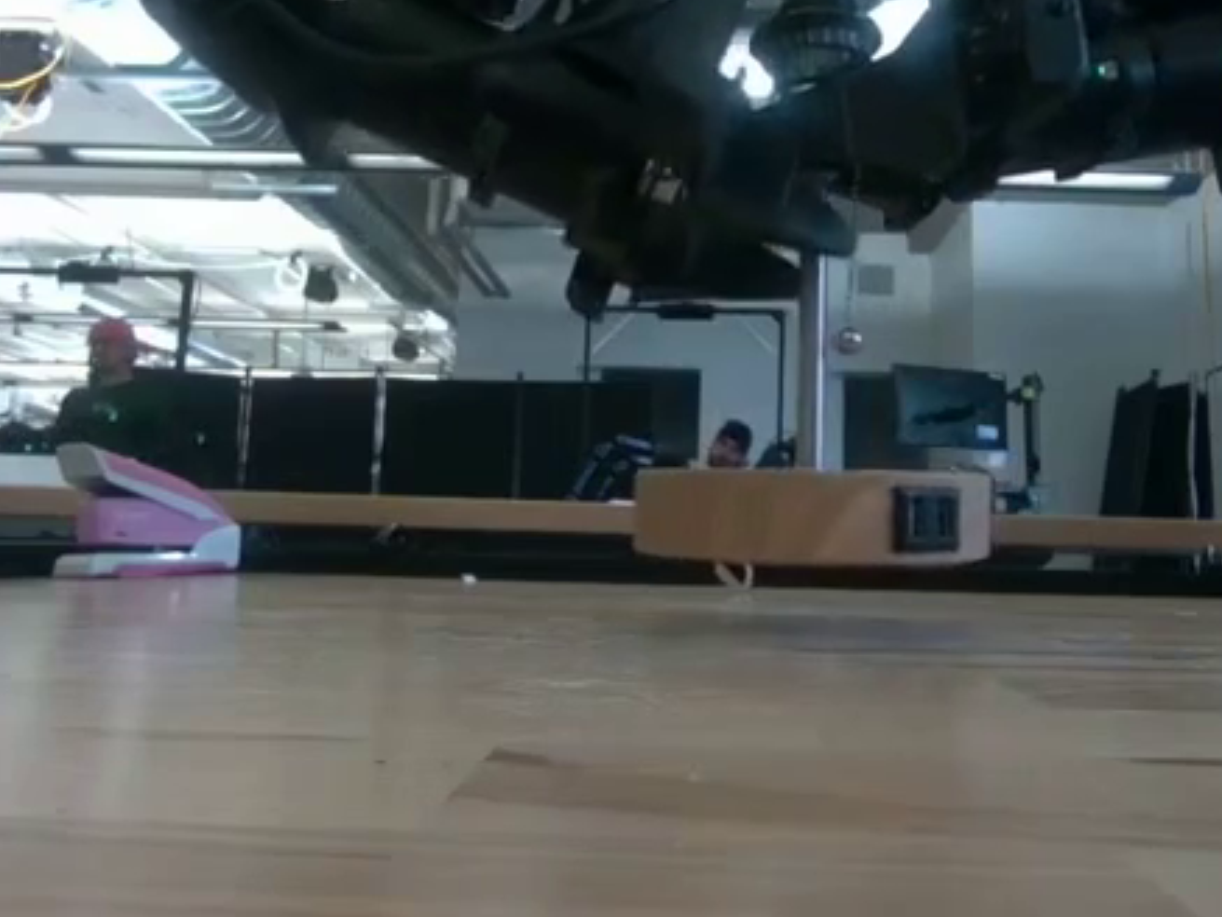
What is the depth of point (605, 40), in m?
0.344
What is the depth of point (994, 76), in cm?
33.3
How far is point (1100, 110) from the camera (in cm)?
36.0
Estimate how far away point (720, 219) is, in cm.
33.1
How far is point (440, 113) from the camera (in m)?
0.334
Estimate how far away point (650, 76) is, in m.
0.272
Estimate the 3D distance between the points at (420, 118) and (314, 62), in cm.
4.1
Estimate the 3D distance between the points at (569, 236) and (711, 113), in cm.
8.5
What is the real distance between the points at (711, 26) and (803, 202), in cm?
8.5
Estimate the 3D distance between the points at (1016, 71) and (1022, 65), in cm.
0.4
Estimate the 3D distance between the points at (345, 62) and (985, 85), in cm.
23.1
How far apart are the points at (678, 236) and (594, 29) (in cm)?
8.9
